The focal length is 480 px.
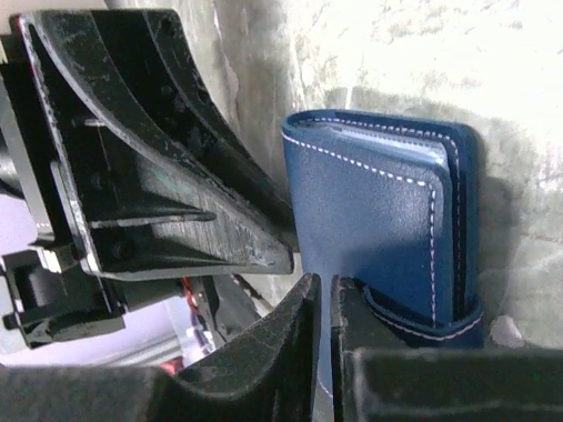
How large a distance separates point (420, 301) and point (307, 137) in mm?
61

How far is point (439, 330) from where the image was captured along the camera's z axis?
0.113 m

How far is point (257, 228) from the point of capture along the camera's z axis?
183 millimetres

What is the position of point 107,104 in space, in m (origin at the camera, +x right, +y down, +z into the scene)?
(-0.061, -0.037, 0.181)

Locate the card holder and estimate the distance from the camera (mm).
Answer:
[371,215], 128 mm

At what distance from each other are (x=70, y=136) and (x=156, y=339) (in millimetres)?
653

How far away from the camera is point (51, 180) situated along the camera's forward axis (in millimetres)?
201

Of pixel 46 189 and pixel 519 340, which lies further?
pixel 46 189

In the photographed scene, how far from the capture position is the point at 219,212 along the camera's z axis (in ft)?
0.616

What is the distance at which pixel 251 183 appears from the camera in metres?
0.203

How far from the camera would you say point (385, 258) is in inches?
4.97

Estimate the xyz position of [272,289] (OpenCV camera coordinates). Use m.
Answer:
(-0.004, 0.045, 0.278)

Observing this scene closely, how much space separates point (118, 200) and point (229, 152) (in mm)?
48

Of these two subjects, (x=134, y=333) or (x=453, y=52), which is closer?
(x=453, y=52)

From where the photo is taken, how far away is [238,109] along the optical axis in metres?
0.243

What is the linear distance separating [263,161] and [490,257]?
138 mm

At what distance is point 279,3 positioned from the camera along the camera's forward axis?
0.173 m

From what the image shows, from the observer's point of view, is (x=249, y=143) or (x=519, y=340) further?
(x=249, y=143)
